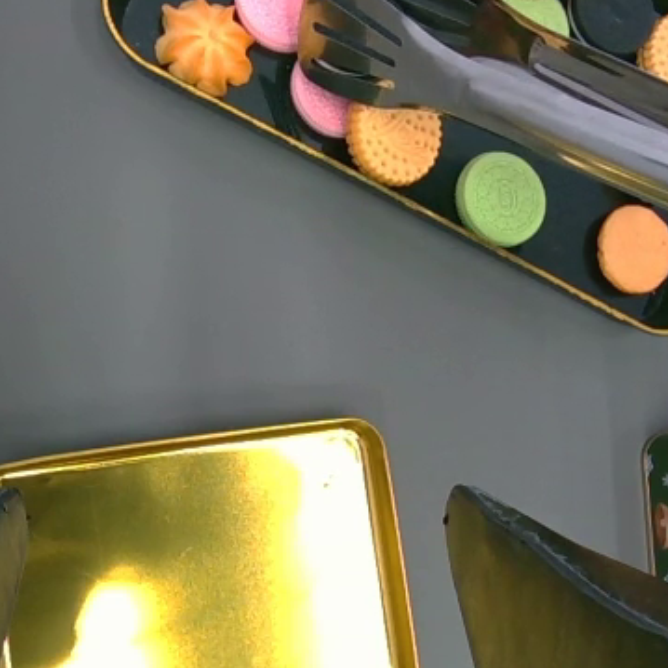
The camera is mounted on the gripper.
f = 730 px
Query: Compared with the right side of the image, does the left side show more or less of the black tray @ x=561, y=253?
Result: Less
Query: If the black tray @ x=561, y=253 were nudged toward the picture's centre line, which way would it travel, left or right?
Result: Left
